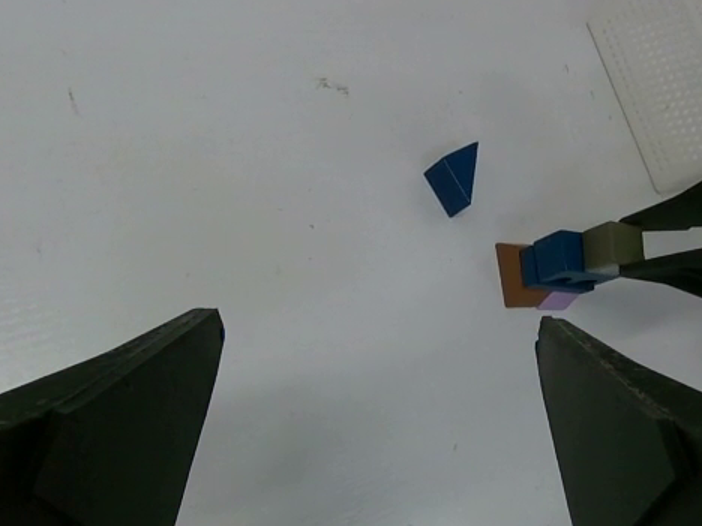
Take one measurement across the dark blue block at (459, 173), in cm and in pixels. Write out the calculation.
Real span ≈ 3.4 cm
Opposite edges: (448, 154), (471, 194)
Span in pixels = √((471 - 448)² + (194 - 154)²) = 46 px
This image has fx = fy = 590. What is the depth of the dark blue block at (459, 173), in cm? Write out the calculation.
Depth = focal length · real span / span in pixels = 590 · 3.4 / 46 = 43.6 cm
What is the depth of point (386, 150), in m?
0.445
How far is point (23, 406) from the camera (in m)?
0.084
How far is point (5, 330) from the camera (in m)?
0.298
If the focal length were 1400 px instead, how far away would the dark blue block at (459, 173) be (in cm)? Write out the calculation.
Depth = focal length · real span / span in pixels = 1400 · 3.4 / 46 = 103.5 cm
